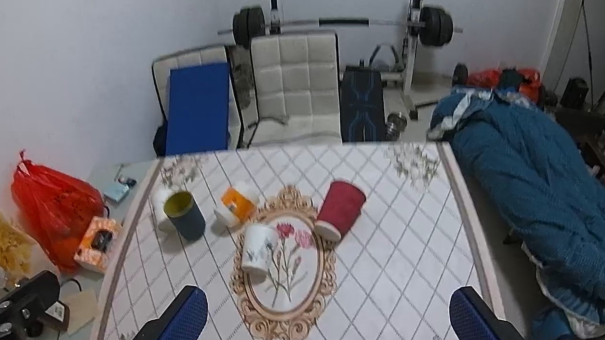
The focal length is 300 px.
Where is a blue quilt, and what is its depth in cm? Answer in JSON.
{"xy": [552, 209], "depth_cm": 103.3}
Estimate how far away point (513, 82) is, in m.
1.923
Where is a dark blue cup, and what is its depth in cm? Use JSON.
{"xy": [184, 215], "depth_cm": 56.5}
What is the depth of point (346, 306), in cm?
54.0
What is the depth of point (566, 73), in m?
2.152
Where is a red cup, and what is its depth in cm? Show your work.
Location: (340, 209)
Endpoints: (327, 240), (352, 183)
Apparent span = √((352 - 327)² + (240 - 183)²) = 62 px
Actual span ≈ 12.9 cm
Distance from the camera = focal length × actual span / apparent span = 300 × 12.9 / 62 = 62.4 cm
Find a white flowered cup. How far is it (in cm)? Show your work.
Location: (257, 246)
Endpoints: (243, 247), (272, 255)
Apparent span = √((272 - 243)² + (255 - 247)²) = 30 px
Actual span ≈ 6.0 cm
Distance from the camera = focal length × actual span / apparent span = 300 × 6.0 / 30 = 60.0 cm
